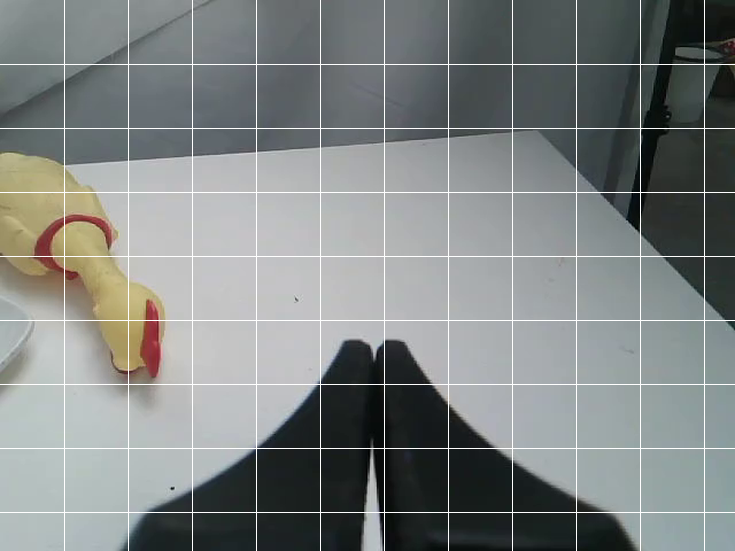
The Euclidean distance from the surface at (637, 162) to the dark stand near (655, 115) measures 11.2 centimeters.
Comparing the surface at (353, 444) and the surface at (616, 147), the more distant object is the surface at (616, 147).
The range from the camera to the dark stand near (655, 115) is 89.9 centimeters.
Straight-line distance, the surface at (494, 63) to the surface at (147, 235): 58.4 centimeters.
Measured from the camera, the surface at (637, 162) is 99.2 centimeters away.
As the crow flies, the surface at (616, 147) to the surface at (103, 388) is 87.0 centimeters.
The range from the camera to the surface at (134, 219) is 52.9 centimeters.
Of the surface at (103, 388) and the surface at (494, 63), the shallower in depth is the surface at (103, 388).
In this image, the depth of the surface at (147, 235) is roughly 50.6 centimeters.
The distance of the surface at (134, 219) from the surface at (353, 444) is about 50.4 centimeters.
